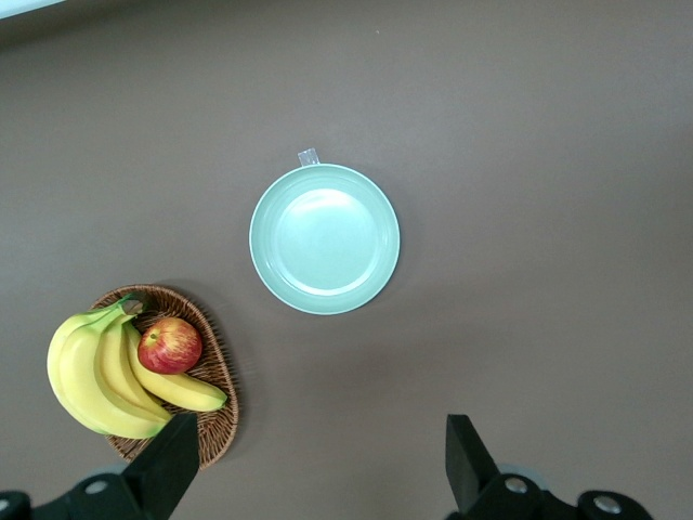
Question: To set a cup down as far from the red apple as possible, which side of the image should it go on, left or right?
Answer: right

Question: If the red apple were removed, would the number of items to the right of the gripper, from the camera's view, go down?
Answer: no

